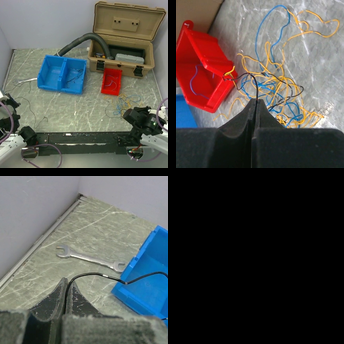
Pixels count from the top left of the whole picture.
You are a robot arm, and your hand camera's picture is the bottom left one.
Q: So how far away from us is the blue bin located at x=161, y=245 in this picture? Report lengths in inches. No need to be exact. Format: JSON
A: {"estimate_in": 21}
Q: So how far away from us is the spot at pixel x=131, y=200 in this picture? Report lengths in inches. No need to be exact. Format: JSON
A: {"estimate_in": 27}
Q: How far is the spot at pixel x=50, y=180 to the spot at pixel x=166, y=184? Report lengths in inches. No need to be exact. Format: JSON
A: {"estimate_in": 16}
Q: How far from the camera would you say the spot at pixel x=95, y=177 is? Report lengths in inches. No need to be exact. Format: JSON
A: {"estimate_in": 27}
